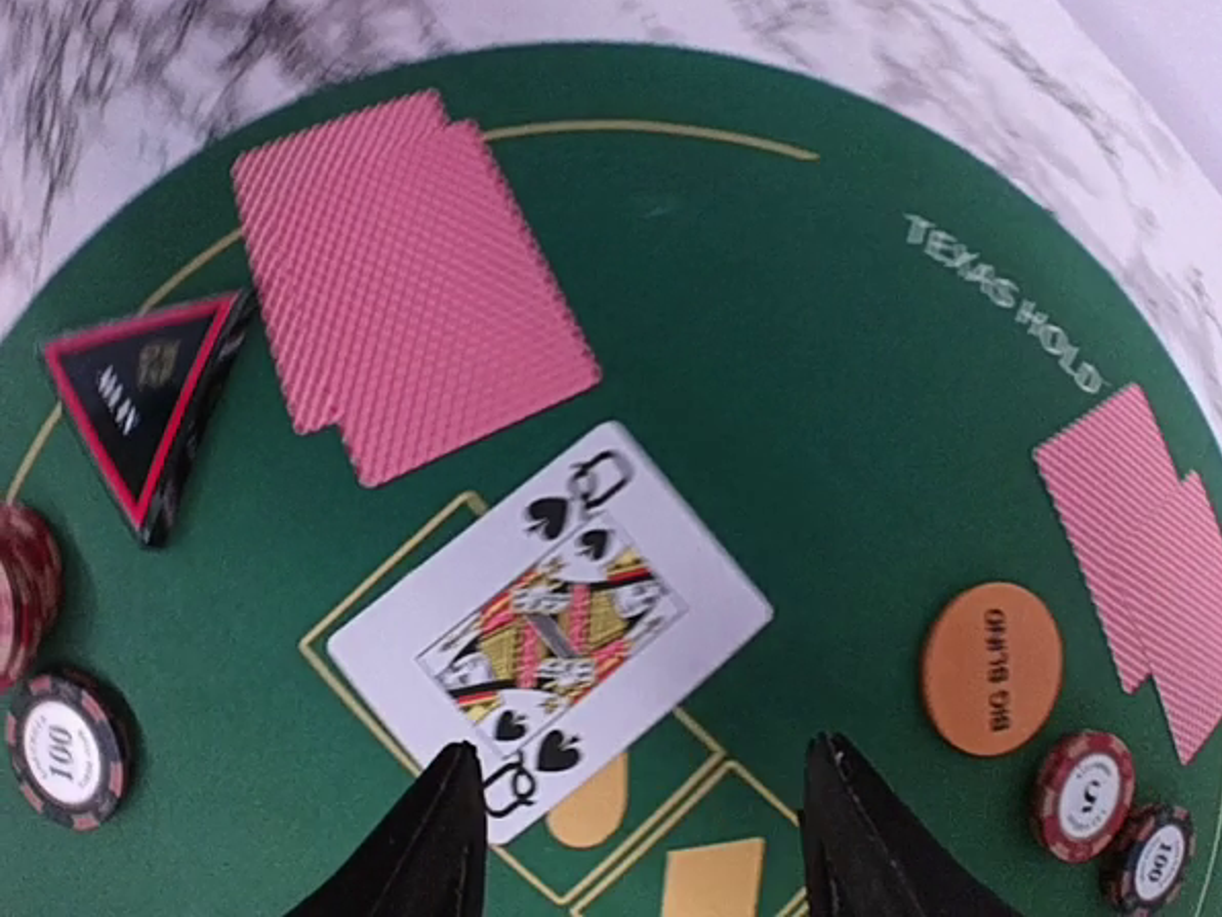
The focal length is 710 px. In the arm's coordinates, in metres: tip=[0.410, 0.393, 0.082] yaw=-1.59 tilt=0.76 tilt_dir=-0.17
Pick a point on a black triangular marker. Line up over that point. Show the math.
Black triangular marker: pixel (138, 382)
Going straight down, the gripper lands at: (603, 722)
Error right in the picture ≈ -0.118 m
Error up in the picture ≈ 0.074 m
Picture right, in the arm's axes = (cos(yaw), sin(yaw)) = (cos(-1.59), sin(-1.59)) = (-0.019, -1.000)
Picture up, in the arm's axes = (-sin(yaw), cos(yaw)) = (1.000, -0.019)
Move = error right × picture right + error up × picture up = -0.118 × (-0.019, -1.000) + 0.074 × (1.000, -0.019) = (0.076, 0.117) m
Goal = tip + move = (0.410, 0.393) + (0.076, 0.117) = (0.486, 0.510) m
Length of the move = √(0.076² + 0.117²) = 0.140 m
Lined up to begin with (within 0.02 m)? 0.140 ≥ 0.02, so no
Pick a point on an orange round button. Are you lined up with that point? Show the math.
Orange round button: pixel (991, 665)
Going straight down, the gripper lands at: (603, 722)
Error right in the picture ≈ 0.106 m
Error up in the picture ≈ 0.006 m
Picture right, in the arm's axes = (cos(yaw), sin(yaw)) = (cos(-1.59), sin(-1.59)) = (-0.019, -1.000)
Picture up, in the arm's axes = (-sin(yaw), cos(yaw)) = (1.000, -0.019)
Move = error right × picture right + error up × picture up = 0.106 × (-0.019, -1.000) + 0.006 × (1.000, -0.019) = (0.004, -0.106) m
Goal = tip + move = (0.410, 0.393) + (0.004, -0.106) = (0.414, 0.287) m
Length of the move = √(0.004² + (-0.106)²) = 0.106 m
Lined up (within 0.02 m)? 0.106 ≥ 0.02, so no
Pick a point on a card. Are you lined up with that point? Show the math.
Card: pixel (571, 618)
Going straight down, the gripper lands at: (603, 722)
Error right in the picture ≈ -0.007 m
Error up in the picture ≈ 0.025 m
Picture right, in the arm's axes = (cos(yaw), sin(yaw)) = (cos(-1.59), sin(-1.59)) = (-0.019, -1.000)
Picture up, in the arm's axes = (-sin(yaw), cos(yaw)) = (1.000, -0.019)
Move = error right × picture right + error up × picture up = -0.007 × (-0.019, -1.000) + 0.025 × (1.000, -0.019) = (0.025, 0.007) m
Goal = tip + move = (0.410, 0.393) + (0.025, 0.007) = (0.435, 0.400) m
Length of the move = √(0.025² + 0.007²) = 0.026 m
Lined up (within 0.02 m)? 0.026 ≥ 0.02, so no
